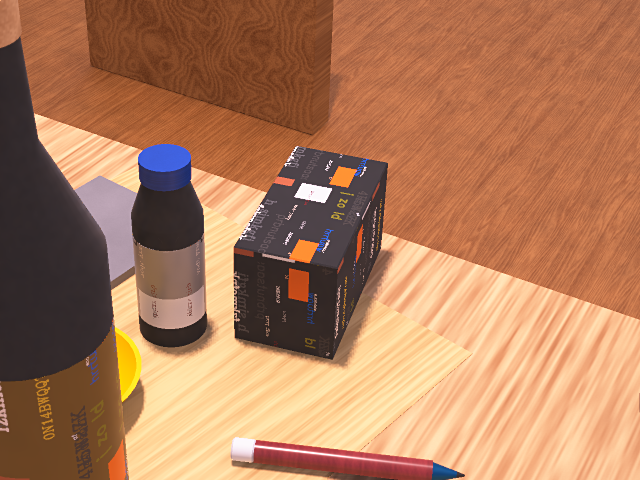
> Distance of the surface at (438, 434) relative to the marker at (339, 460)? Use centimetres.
6.7 centimeters
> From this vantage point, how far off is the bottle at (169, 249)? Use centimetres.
65.2 centimeters
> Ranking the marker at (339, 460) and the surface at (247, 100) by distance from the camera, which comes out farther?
the surface at (247, 100)
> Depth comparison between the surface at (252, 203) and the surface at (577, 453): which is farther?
the surface at (252, 203)
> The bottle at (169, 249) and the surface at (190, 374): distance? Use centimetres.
8.0 centimeters
